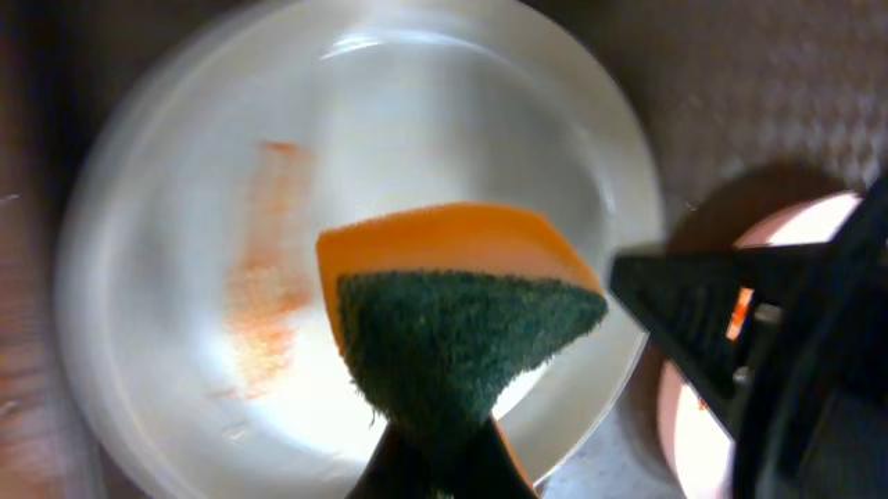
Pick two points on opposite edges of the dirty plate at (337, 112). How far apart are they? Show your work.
Physical size ≈ 20.3 cm
Opposite edges: (87, 414), (560, 31)
Size in pixels = √((560 - 87)² + (414 - 31)²) = 609 px
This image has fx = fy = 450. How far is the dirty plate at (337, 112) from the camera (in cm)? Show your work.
Depth = focal length · physical size / size in pixels = 450 · 20.3 / 609 = 15.0 cm
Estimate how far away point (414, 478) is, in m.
0.06
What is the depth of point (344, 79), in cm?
14.2
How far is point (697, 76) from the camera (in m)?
0.19
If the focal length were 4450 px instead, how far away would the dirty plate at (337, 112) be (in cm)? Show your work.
Depth = focal length · physical size / size in pixels = 4450 · 20.3 / 609 = 148.3 cm
